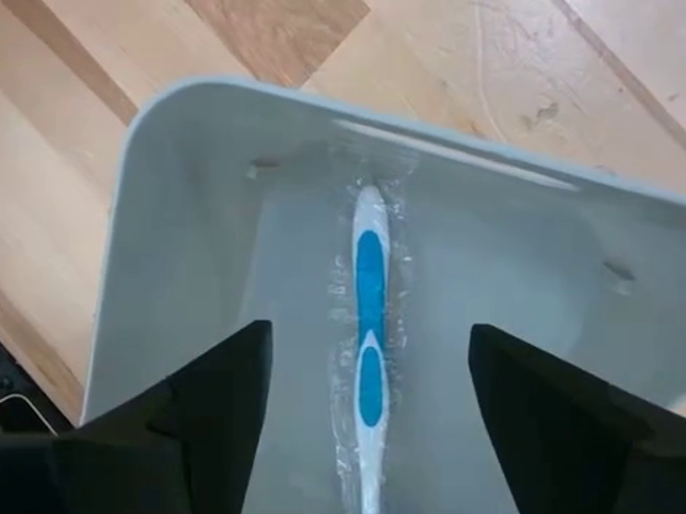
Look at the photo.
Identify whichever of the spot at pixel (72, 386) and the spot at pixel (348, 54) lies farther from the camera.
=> spot at pixel (72, 386)
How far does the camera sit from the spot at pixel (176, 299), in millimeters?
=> 150
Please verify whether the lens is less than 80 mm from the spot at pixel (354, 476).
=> No
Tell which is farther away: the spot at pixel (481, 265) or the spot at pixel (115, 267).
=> spot at pixel (481, 265)
